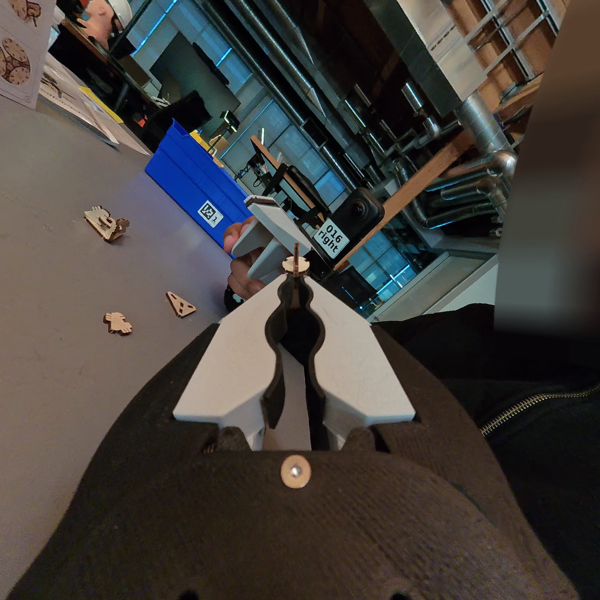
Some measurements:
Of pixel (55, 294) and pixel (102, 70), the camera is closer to pixel (55, 294).
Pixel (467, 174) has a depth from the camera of 246 centimeters.
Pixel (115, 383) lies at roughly 13 centimeters from the camera.
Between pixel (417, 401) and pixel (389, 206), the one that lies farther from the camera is pixel (389, 206).
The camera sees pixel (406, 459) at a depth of 6 centimeters.
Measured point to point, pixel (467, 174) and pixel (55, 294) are 317 centimeters apart.
